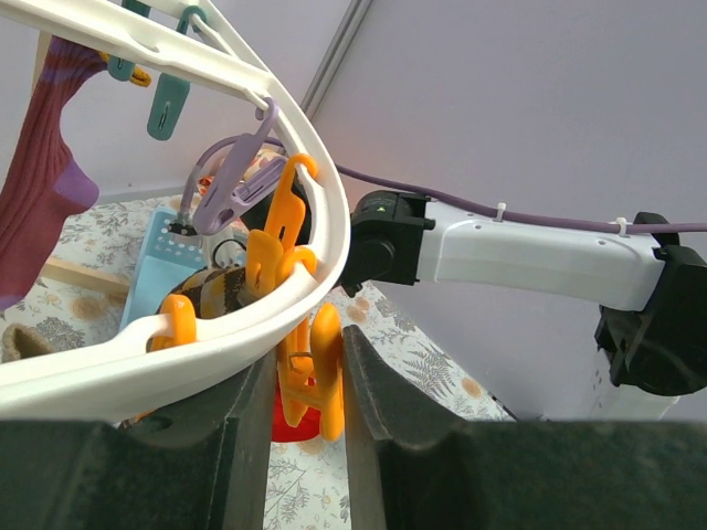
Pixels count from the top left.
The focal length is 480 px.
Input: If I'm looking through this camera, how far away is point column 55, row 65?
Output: 32.1 centimetres
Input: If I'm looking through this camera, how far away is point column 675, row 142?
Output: 69.3 centimetres
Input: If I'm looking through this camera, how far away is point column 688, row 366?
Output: 38.8 centimetres
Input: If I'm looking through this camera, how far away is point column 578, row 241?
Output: 37.9 centimetres
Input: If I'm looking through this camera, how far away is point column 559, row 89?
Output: 75.0 centimetres
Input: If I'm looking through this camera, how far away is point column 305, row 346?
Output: 14.2 centimetres
